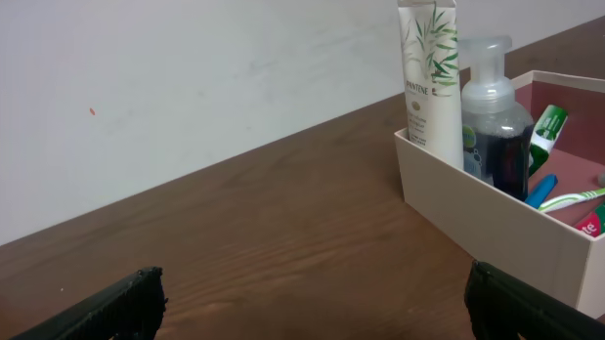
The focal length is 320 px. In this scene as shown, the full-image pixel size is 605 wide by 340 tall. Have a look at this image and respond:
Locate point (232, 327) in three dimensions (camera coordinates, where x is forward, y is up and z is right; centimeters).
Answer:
(29.4, -14.6, -6.5)

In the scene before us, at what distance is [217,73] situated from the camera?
1.803ft

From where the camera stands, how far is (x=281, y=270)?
338 mm

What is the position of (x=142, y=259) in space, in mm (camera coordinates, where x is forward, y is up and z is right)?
(426, -120, -214)

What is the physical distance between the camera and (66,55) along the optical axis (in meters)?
0.489

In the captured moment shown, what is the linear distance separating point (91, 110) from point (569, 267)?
25.02 inches

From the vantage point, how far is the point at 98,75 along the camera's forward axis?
0.510 meters

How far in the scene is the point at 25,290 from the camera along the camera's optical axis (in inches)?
17.46

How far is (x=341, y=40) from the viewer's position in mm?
575

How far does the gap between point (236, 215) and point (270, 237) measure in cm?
8.3

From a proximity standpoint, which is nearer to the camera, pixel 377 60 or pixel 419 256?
pixel 419 256

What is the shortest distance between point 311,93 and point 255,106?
10.9 cm

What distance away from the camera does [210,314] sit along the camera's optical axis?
31.6 cm

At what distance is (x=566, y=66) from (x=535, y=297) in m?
0.660

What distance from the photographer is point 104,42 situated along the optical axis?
493mm

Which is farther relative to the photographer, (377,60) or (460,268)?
(377,60)

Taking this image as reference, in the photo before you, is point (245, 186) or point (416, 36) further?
point (245, 186)

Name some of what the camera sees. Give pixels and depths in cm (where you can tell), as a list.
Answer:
- clear pump bottle [494,124]
- white bamboo-printed tube [430,80]: 25.2 cm
